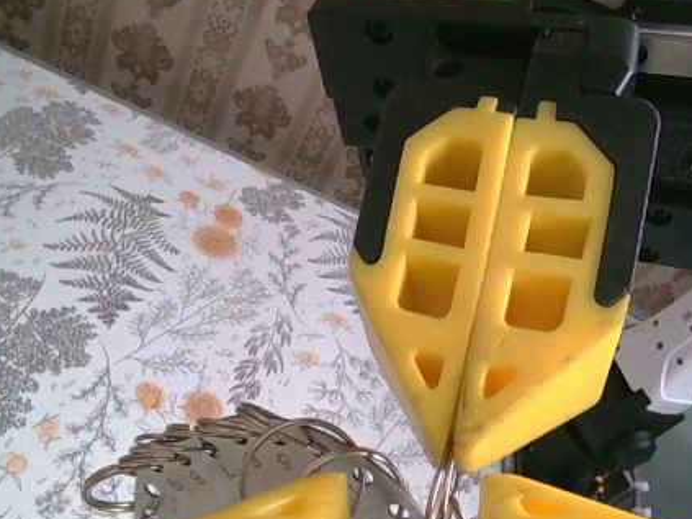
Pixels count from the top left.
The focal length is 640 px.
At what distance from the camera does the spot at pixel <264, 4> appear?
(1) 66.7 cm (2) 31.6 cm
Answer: 1
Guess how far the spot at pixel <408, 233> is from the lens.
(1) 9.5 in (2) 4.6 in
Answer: 2
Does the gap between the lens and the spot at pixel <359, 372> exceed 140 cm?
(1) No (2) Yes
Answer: 1
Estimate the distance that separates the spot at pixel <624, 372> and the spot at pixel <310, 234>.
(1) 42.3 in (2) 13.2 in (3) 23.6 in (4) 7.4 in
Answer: 2
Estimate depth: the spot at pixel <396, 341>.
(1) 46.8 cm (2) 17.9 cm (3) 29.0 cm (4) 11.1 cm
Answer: 4
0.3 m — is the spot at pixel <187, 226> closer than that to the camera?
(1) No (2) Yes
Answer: 1
